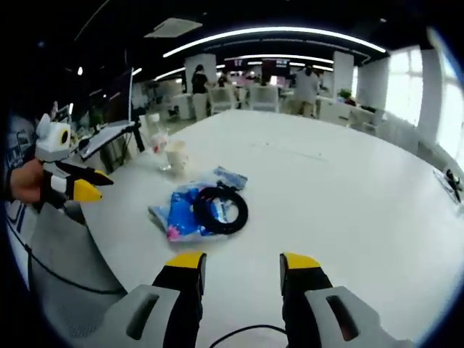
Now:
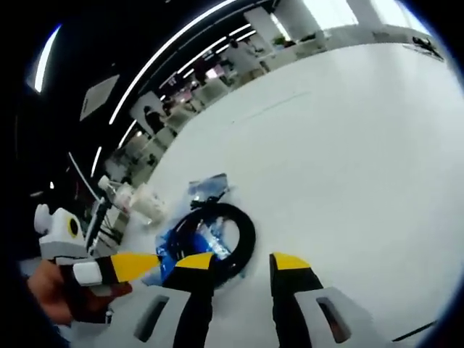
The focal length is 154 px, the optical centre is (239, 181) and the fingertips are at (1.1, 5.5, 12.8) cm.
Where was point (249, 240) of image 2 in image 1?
[243, 222]
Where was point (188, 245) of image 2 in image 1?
[204, 204]
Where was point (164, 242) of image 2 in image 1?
[183, 192]
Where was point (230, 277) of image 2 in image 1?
[222, 233]
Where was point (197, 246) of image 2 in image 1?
[208, 207]
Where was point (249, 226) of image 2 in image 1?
[247, 215]
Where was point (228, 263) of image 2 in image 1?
[223, 227]
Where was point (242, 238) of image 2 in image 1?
[238, 219]
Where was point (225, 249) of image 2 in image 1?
[225, 219]
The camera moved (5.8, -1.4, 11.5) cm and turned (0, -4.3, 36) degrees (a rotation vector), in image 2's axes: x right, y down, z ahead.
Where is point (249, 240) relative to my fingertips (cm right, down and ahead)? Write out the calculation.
In image 1: (243, 222)
Lens distortion: too large to triangulate
Depth ≈ 15.5 cm
Right of the camera ≈ 1.1 cm
Down from the camera ≈ 6.3 cm
Offset = (right, down, depth) − fingertips = (1.1, 6.3, 15.5) − (1.1, 5.5, 12.8) = (0.0, 0.8, 2.7) cm
Between the fingers? no
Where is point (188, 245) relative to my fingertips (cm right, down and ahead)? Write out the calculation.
In image 1: (204, 204)
Lens distortion: too large to triangulate
Depth ≈ 17.8 cm
Right of the camera ≈ -6.6 cm
Down from the camera ≈ 8.2 cm
Offset = (right, down, depth) − fingertips = (-6.6, 8.2, 17.8) − (1.1, 5.5, 12.8) = (-7.7, 2.7, 5.0) cm
Between the fingers? no
